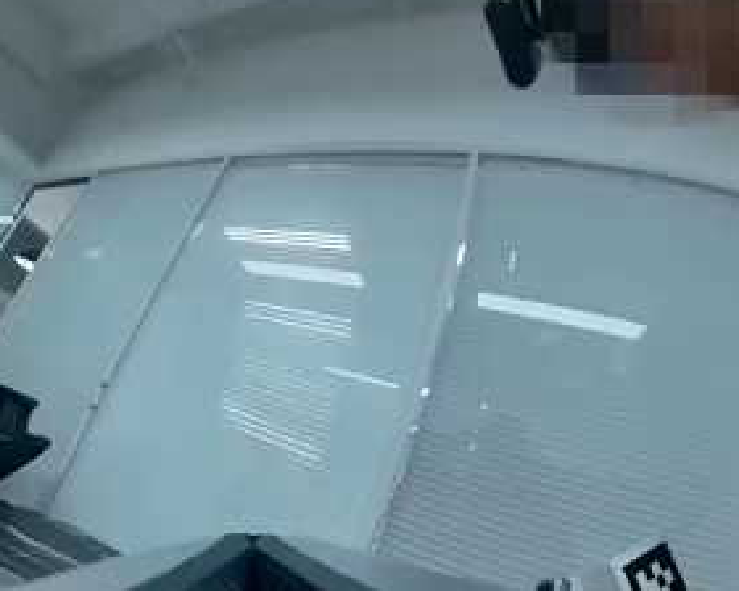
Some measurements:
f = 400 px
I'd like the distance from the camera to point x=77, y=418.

about 118 centimeters

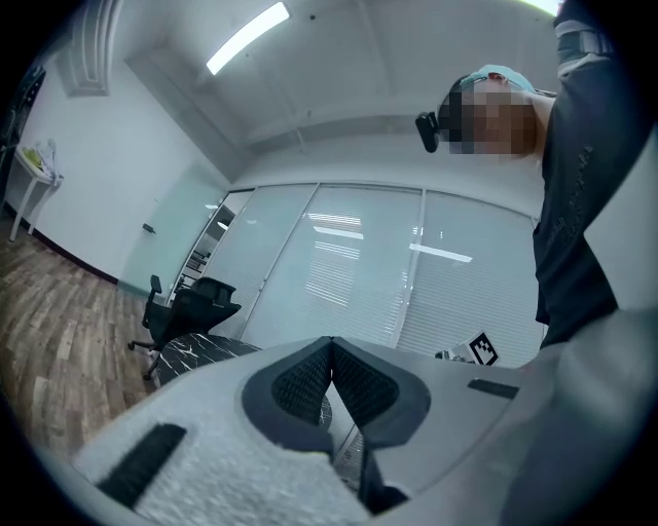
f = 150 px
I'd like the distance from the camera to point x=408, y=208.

about 119 centimeters

